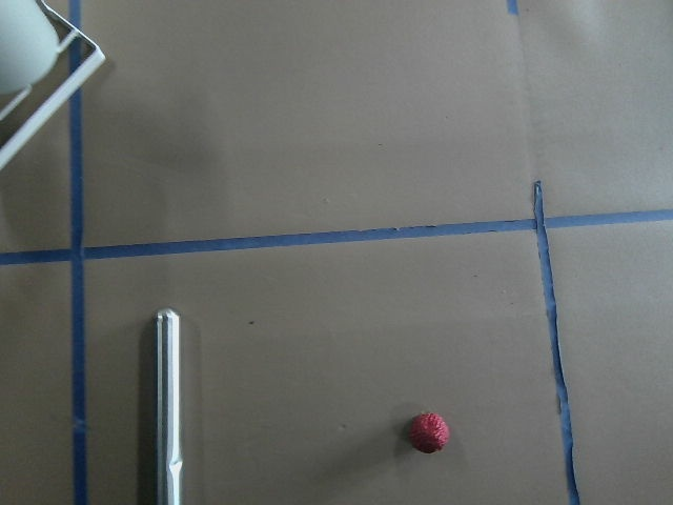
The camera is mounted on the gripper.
sensor-to-pixel [378, 446] distance:
402 mm
pixel [661, 406] z-depth:
435 mm
distance from camera to pixel [38, 167]:
399 mm
distance camera to pixel [93, 128]:
408 mm
pixel [3, 241] ↔ pixel [378, 446] distance:
344 mm
